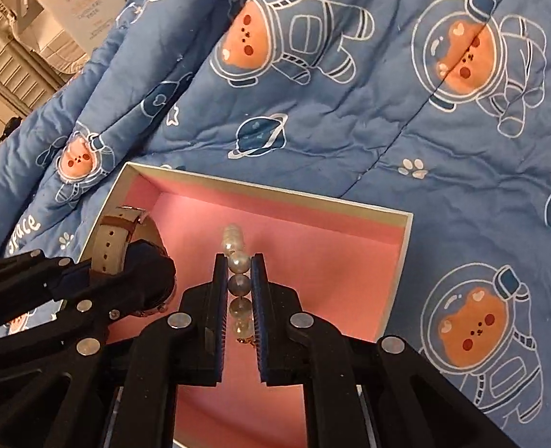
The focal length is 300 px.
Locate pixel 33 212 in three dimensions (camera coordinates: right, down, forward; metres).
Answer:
(-0.248, -0.003, 0.233)

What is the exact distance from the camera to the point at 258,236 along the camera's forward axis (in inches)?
7.97

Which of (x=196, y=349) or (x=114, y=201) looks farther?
(x=114, y=201)

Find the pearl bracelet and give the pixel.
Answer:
(238, 285)

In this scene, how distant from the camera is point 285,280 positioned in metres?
0.188

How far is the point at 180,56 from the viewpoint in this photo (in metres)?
0.195

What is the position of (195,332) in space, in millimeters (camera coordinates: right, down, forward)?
(-22, 31, 78)

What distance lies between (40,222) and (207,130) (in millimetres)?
201

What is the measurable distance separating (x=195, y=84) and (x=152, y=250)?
141mm

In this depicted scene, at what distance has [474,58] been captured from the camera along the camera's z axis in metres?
0.129

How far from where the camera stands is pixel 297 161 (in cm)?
21.6

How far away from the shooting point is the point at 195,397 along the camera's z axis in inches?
6.79

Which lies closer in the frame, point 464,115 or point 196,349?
point 196,349

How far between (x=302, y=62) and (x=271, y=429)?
23.2 cm

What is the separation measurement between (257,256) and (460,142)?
0.154 metres

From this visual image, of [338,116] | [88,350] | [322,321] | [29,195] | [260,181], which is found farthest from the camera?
[29,195]

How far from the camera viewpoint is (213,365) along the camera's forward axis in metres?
0.069

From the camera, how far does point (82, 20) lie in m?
0.312
